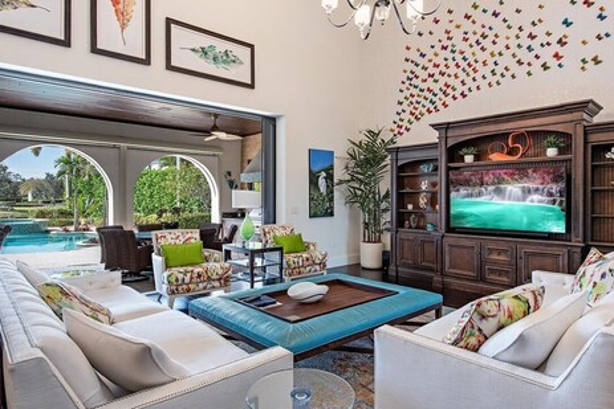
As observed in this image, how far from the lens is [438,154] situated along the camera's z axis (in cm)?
572

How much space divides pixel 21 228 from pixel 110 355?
9.22 metres

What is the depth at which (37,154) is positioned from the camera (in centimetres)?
856

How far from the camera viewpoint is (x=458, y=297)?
489cm

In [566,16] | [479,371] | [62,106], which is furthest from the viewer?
[62,106]

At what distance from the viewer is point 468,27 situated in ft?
19.4

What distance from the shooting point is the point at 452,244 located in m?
5.42

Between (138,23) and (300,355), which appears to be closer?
(300,355)

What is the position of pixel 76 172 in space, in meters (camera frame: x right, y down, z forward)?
(-5.67, -0.78, 9.22)

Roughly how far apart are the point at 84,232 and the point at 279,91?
21.3 ft

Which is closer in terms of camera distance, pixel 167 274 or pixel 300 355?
pixel 300 355

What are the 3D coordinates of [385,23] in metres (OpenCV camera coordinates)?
(1.43, -3.35, 7.04)

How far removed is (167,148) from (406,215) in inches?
242

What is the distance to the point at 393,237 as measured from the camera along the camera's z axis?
20.5ft

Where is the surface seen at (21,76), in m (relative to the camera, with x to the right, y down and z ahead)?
(-3.02, -1.36, 3.95)

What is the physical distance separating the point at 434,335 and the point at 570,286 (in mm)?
1586

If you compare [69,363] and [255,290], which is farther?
[255,290]

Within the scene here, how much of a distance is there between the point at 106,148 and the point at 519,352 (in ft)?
30.2

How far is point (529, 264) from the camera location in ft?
15.7

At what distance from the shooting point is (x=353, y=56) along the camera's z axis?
7361mm

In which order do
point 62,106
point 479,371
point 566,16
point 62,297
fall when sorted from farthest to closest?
point 62,106
point 566,16
point 62,297
point 479,371

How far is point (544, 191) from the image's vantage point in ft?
15.5

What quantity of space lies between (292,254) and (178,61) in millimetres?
2997
